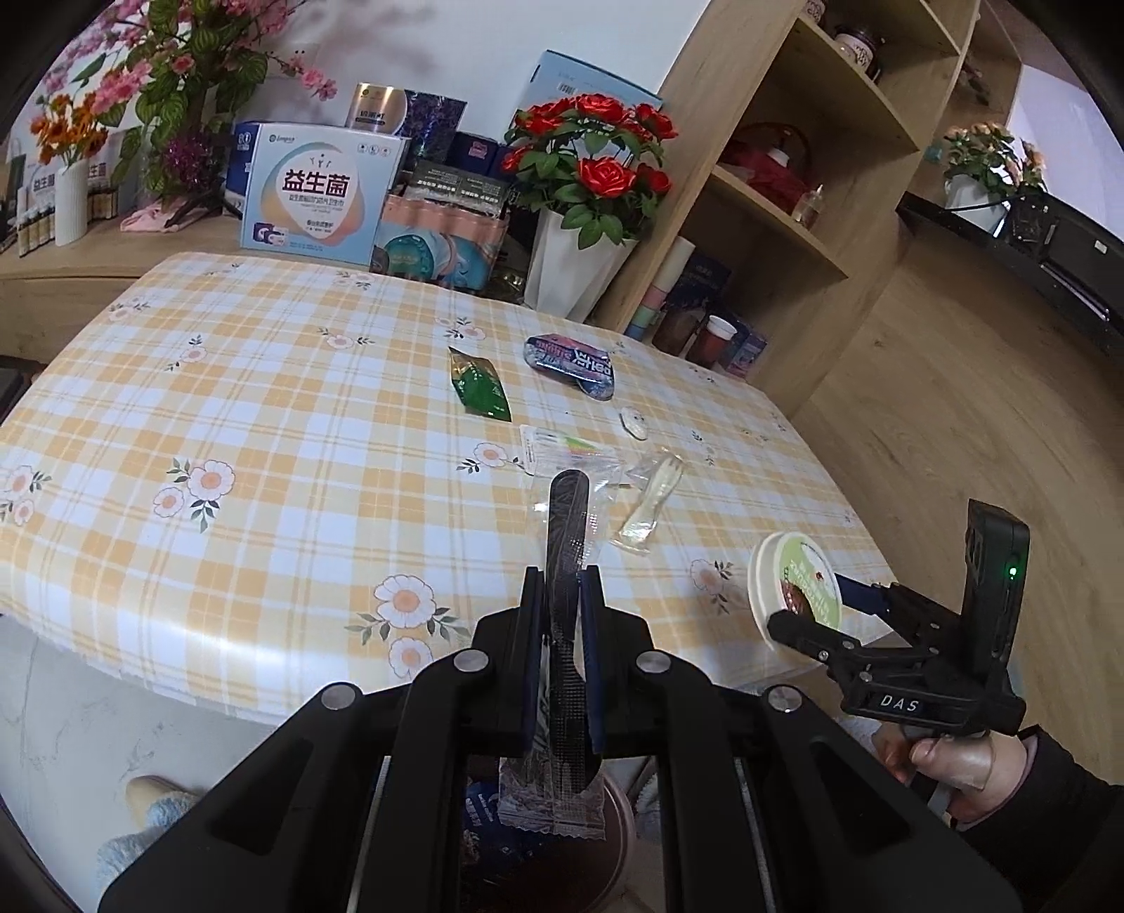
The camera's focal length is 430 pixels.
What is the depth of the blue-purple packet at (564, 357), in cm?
54.2
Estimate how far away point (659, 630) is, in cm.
31.5
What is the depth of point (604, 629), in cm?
8.9
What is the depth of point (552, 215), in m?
0.61
